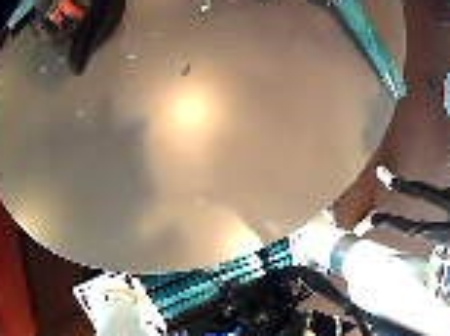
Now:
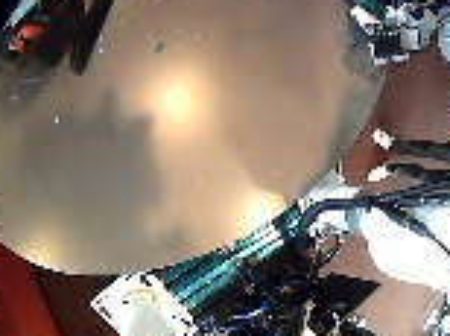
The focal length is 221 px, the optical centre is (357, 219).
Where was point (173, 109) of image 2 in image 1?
[186, 128]
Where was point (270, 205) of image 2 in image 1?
[261, 233]
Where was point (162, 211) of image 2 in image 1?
[158, 220]
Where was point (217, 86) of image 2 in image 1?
[232, 114]
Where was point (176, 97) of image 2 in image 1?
[190, 118]
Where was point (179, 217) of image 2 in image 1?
[174, 229]
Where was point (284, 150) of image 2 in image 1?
[283, 185]
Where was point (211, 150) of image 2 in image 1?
[216, 173]
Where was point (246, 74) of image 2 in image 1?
[260, 108]
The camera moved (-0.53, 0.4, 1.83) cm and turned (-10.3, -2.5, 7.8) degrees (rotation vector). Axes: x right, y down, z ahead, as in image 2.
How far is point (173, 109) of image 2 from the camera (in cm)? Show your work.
Same point in image 1: (186, 128)
Lens distortion: too large to triangulate
Depth by eye ≈ 20.8 cm
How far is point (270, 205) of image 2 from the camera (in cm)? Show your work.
Same point in image 1: (261, 233)
Lens distortion: too large to triangulate
Depth by eye ≈ 35.6 cm
